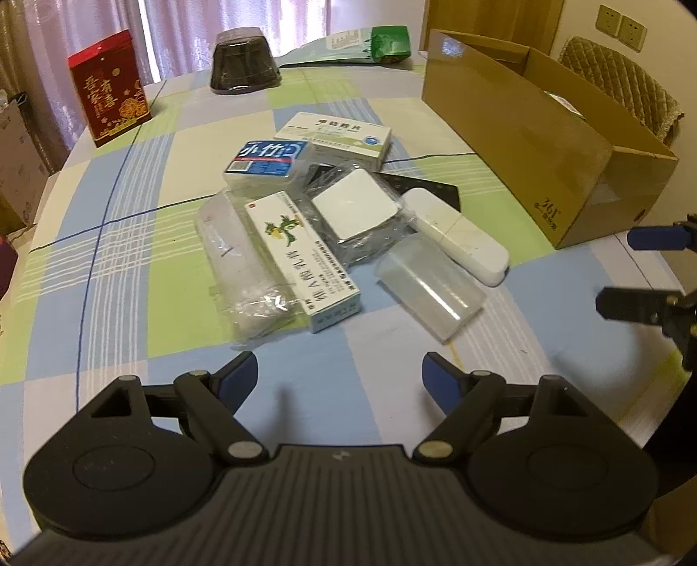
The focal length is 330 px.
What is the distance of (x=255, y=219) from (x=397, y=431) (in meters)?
0.19

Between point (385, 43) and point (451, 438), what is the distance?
0.67 meters

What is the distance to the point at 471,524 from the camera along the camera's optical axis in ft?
0.13

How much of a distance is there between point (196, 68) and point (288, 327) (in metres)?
1.47

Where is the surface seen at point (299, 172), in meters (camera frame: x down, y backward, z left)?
(-0.094, -0.276, 0.037)

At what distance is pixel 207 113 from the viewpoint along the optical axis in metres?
0.42

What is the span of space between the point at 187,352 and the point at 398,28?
2.224ft

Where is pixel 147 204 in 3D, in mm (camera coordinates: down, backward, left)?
(-80, -301, 210)

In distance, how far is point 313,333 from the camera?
8.72 inches

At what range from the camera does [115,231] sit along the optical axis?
27.7 cm

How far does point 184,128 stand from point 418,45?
0.63m

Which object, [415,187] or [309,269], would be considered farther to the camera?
[415,187]

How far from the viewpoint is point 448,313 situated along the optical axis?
21.5cm

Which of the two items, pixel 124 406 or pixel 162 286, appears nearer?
pixel 124 406

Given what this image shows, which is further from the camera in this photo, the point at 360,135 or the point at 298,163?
the point at 360,135

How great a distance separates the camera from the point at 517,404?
0.288 ft

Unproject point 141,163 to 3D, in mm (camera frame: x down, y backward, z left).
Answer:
(-148, -344, 258)

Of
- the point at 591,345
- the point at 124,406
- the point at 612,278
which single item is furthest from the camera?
the point at 612,278

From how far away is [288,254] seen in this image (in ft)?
0.76

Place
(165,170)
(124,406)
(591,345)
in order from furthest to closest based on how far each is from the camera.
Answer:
(165,170) > (591,345) > (124,406)

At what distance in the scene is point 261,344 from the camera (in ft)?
0.71

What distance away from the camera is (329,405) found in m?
0.19

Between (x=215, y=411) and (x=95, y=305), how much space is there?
0.24 m
